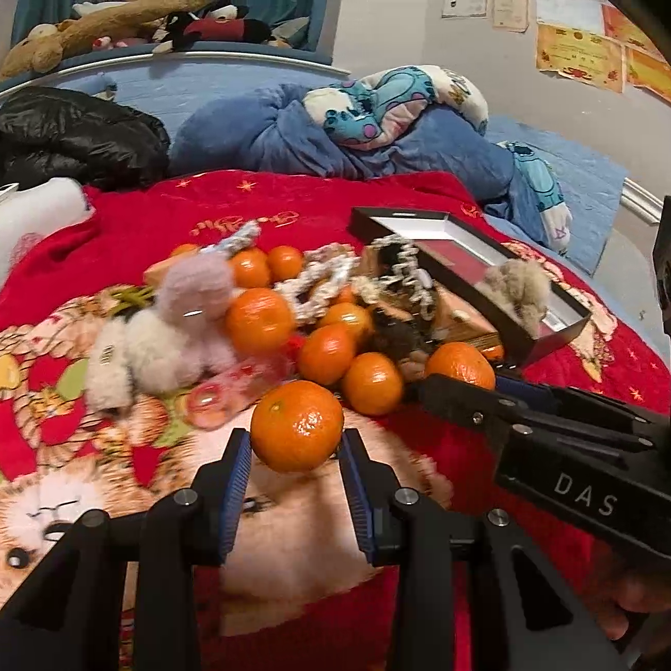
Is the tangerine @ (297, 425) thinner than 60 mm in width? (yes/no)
yes
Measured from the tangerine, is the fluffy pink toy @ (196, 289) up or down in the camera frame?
up
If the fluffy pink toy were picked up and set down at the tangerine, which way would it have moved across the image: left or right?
right
